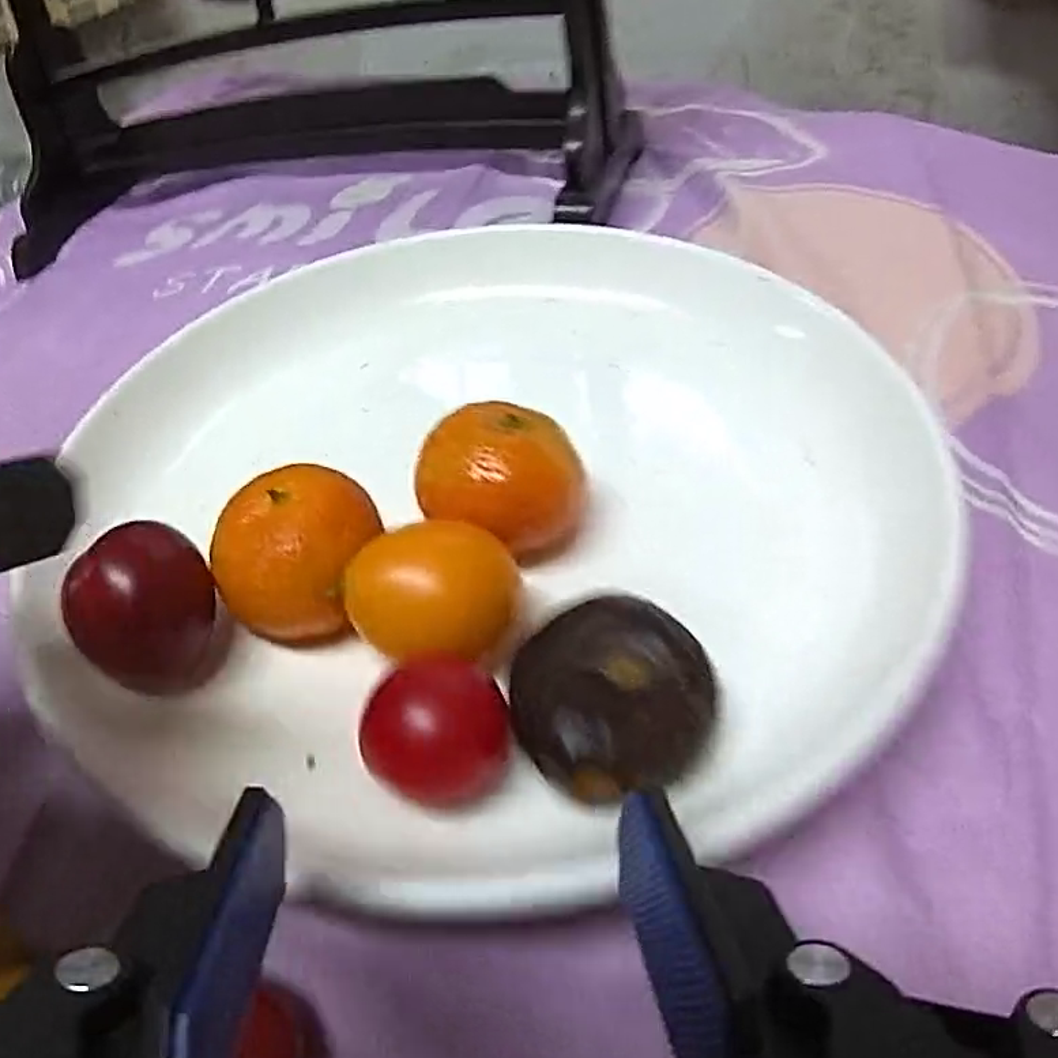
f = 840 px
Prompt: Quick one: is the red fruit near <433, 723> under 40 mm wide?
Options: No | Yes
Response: Yes

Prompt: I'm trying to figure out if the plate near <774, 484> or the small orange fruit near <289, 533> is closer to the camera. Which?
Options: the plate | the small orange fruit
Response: the small orange fruit

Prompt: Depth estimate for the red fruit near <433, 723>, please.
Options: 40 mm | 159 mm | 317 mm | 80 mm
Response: 159 mm

